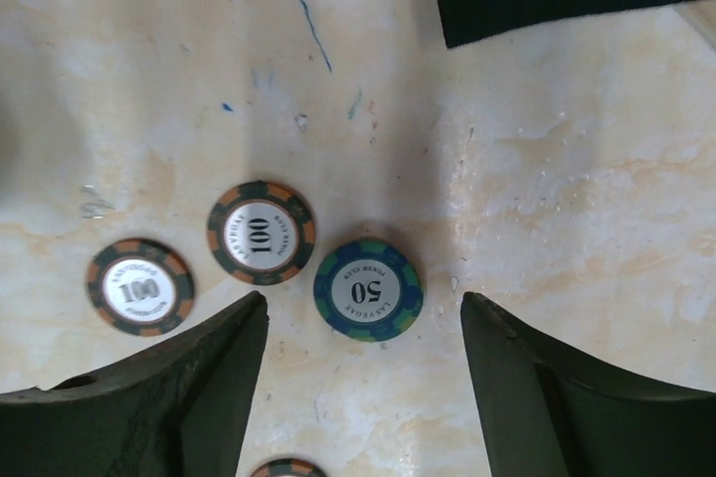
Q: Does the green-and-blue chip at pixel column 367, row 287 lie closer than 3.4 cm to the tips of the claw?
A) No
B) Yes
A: B
